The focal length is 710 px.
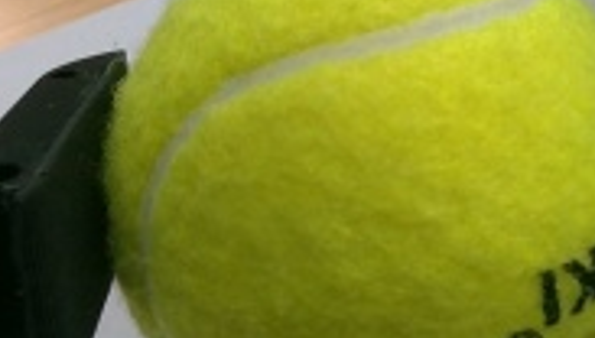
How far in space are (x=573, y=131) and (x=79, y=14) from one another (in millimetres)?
421

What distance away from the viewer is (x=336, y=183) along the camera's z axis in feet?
0.23

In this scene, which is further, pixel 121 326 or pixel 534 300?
pixel 121 326

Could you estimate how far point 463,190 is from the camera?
0.07 meters

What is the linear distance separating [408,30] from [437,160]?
1.4 centimetres

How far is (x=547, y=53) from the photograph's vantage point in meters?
0.07

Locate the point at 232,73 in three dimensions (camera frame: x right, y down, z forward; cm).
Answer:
(-0.7, -1.0, 7.5)

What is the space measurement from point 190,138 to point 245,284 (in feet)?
0.06

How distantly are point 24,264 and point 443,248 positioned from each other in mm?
45

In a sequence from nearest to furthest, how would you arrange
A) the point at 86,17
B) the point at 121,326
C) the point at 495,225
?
the point at 495,225
the point at 121,326
the point at 86,17

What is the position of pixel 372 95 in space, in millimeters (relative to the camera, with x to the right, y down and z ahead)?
(7, -7, 69)

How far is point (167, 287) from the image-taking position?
8.1 cm

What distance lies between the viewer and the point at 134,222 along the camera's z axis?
0.275ft

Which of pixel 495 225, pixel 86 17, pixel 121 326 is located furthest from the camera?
pixel 86 17

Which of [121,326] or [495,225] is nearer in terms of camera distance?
[495,225]

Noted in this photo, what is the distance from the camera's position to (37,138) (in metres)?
0.09

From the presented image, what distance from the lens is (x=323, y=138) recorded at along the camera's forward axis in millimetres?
70

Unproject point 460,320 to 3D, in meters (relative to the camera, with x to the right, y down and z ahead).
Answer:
(0.016, 0.015, 0.071)

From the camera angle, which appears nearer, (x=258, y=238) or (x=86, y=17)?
(x=258, y=238)

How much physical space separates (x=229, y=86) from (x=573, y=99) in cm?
3.7

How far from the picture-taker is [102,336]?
28.2 cm

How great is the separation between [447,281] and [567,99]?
2.3 centimetres

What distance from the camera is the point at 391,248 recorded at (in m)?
0.07
